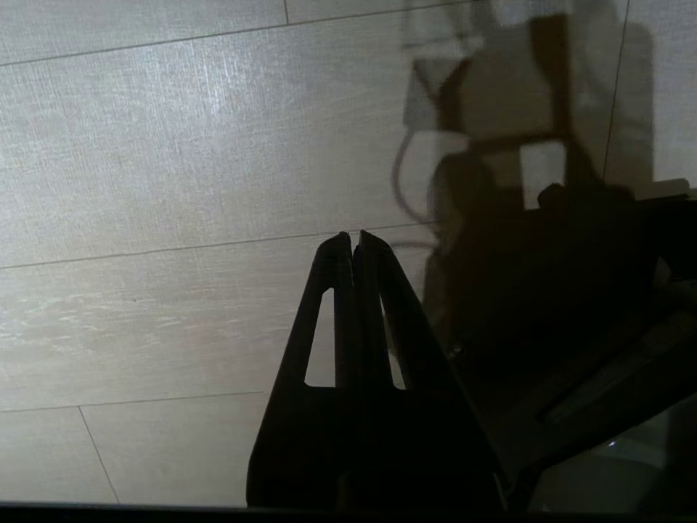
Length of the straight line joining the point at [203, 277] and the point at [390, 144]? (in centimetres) My estimate is 23.8 centimetres.
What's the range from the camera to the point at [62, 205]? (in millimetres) The depth is 459 millimetres.
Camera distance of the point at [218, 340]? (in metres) That's 0.531 metres.
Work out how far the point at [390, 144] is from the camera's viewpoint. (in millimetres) The point at [390, 144] sits about 452 millimetres away.
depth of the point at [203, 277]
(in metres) It's about 0.498 metres away.
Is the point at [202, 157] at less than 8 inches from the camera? no
